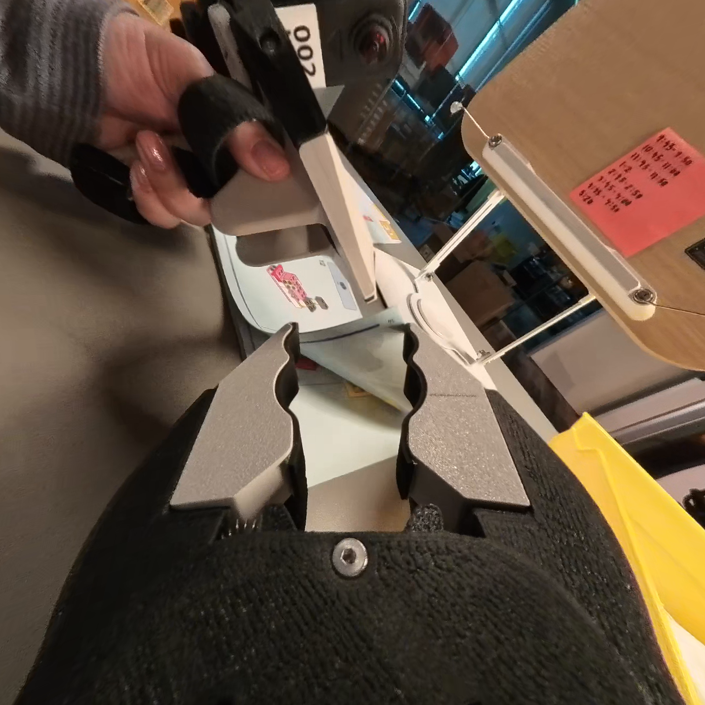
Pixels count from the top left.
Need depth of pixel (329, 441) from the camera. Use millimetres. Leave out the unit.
175

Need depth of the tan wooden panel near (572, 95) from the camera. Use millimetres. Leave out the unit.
274

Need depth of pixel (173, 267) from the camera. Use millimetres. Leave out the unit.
175

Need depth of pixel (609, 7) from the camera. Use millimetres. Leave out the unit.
267

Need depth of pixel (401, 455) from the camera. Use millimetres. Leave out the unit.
80

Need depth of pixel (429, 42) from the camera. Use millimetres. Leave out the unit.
3060

